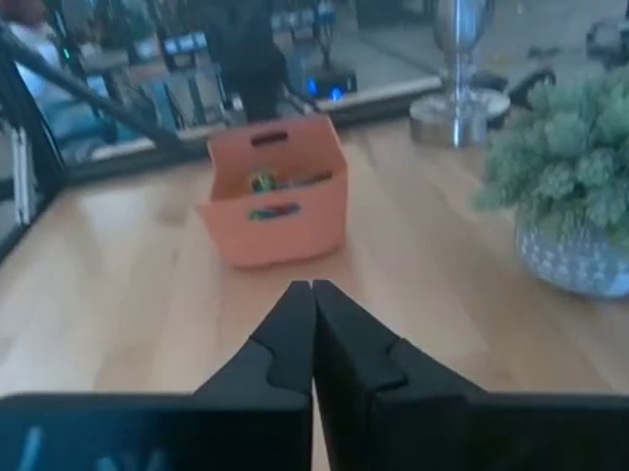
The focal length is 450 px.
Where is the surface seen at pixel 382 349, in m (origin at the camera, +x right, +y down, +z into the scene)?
(0.011, 0.019, 0.075)

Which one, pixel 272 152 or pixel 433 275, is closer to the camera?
pixel 433 275

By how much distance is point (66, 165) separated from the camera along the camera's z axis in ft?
2.316

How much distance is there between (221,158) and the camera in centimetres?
53.9

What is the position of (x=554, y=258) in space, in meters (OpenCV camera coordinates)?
(0.158, 0.015, 0.319)

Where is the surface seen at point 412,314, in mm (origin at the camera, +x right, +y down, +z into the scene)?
(71, 58, 344)

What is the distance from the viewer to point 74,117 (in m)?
0.675

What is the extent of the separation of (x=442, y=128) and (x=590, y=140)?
33.8 cm

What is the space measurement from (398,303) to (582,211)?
137 millimetres

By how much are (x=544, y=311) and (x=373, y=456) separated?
30.7 centimetres

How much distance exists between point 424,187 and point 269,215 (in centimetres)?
21.0

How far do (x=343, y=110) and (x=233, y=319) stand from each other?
0.464m

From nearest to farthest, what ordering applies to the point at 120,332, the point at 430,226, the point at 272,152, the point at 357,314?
the point at 357,314
the point at 120,332
the point at 430,226
the point at 272,152

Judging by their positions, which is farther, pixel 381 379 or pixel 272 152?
pixel 272 152

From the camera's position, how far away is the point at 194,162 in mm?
700

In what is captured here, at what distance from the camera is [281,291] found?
15.27 inches

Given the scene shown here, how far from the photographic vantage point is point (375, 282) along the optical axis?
1.255 ft

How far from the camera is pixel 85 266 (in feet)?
1.549

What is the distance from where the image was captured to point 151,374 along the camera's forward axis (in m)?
0.322

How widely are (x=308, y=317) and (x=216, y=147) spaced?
1.559 feet

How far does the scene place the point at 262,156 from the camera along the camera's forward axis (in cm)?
55.0

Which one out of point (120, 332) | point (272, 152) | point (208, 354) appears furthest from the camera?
point (272, 152)

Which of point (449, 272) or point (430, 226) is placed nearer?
point (449, 272)
